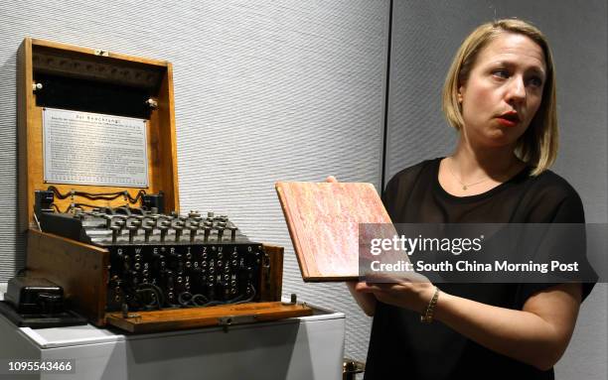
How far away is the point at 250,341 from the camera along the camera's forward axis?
1.22 metres

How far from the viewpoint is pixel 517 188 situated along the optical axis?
47.0 inches

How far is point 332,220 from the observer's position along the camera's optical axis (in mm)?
1126

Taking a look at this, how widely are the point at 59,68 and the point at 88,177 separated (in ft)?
0.93

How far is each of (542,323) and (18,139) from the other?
1309 mm

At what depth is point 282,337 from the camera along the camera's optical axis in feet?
4.16

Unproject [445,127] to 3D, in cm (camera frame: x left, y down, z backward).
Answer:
(-55, -24, -244)

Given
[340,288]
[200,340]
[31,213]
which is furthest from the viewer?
[340,288]

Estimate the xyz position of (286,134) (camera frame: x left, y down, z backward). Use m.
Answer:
(0.06, -0.19, -2.08)

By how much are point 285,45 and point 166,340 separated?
48.8 inches

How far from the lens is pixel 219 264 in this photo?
4.26 ft

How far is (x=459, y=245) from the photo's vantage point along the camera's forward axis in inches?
48.4

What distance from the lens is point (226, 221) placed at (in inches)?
55.9

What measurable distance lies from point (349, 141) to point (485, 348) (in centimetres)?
121

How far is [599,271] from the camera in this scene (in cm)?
214

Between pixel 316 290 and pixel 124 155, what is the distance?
838 millimetres

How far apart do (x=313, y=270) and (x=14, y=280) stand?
635mm

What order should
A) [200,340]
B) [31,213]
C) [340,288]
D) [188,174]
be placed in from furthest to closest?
[340,288] > [188,174] > [31,213] > [200,340]

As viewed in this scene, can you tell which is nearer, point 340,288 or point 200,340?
point 200,340

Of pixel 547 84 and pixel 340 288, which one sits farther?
pixel 340 288

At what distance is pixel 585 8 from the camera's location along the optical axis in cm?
260

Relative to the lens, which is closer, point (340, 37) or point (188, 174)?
point (188, 174)

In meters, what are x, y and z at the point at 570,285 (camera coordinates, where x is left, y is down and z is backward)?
(-0.46, 0.17, -1.08)
